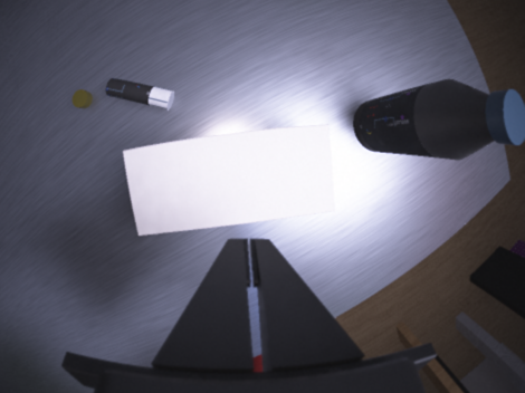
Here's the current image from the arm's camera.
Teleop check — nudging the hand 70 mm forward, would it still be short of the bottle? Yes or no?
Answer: No.
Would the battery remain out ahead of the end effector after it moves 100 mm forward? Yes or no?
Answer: Yes.
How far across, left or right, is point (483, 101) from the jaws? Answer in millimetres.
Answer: The lateral offset of point (483, 101) from the gripper fingertips is 130 mm to the right.
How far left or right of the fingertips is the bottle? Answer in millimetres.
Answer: Compared with the fingertips, the bottle sits off to the side by 117 mm to the right.
